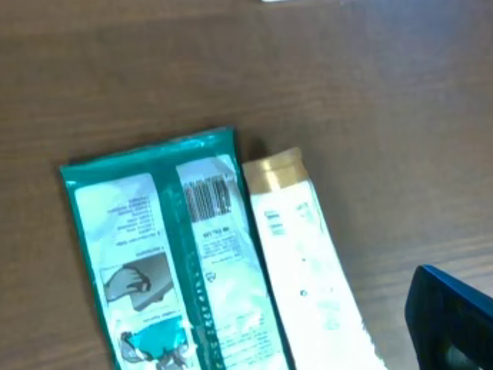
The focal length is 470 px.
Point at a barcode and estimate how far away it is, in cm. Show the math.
Location: (206, 193)
Endpoints: (188, 203), (229, 193)
Span in pixels = sqrt((229 - 188)**2 + (203 - 193)**2) = 42 px
Physical span ~ 3.5 cm
Distance from the camera = focal length * physical span / span in pixels = 470 * 3.5 / 42 = 39.2 cm
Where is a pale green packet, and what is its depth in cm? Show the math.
Location: (159, 206)
Endpoints: (96, 295), (256, 256)
Span in pixels = sqrt((256 - 96)**2 + (295 - 256)**2) = 165 px
Physical span ~ 12.8 cm
Distance from the camera = focal length * physical span / span in pixels = 470 * 12.8 / 165 = 36.5 cm
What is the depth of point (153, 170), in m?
0.37
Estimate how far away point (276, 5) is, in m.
0.43
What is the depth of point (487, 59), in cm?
46.8
